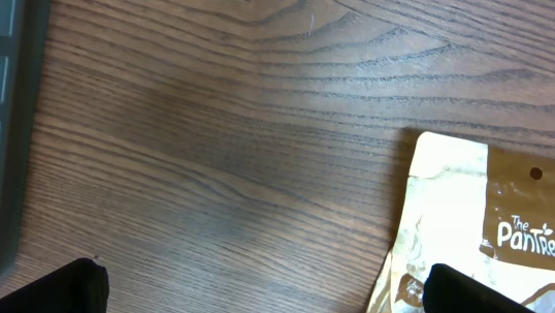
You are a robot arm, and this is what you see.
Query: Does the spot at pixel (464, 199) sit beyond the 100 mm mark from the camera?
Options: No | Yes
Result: Yes
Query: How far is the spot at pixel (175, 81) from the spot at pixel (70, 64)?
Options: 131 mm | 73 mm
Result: 73 mm
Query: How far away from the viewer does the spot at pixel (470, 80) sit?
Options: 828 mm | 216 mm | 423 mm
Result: 216 mm
